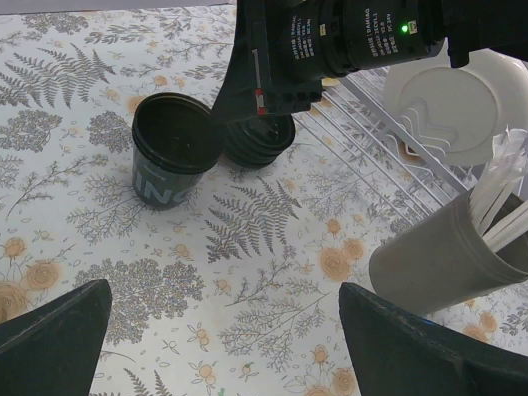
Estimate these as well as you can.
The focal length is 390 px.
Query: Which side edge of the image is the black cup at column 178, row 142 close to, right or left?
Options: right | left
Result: left
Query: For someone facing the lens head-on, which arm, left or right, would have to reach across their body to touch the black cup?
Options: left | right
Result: left
